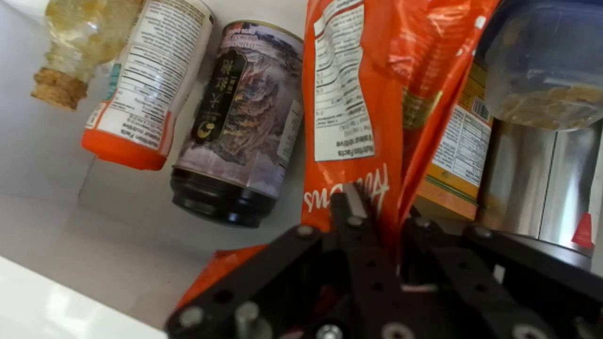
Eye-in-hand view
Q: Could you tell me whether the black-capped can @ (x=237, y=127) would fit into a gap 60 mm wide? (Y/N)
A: N
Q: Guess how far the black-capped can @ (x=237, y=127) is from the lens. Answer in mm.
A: 264 mm
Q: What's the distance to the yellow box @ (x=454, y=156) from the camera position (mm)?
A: 229 mm
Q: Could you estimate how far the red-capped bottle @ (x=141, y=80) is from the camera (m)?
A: 0.244 m
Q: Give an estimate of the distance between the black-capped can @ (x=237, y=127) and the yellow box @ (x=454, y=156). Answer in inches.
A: 6.2 in
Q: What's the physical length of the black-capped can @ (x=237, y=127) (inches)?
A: 6.4 in
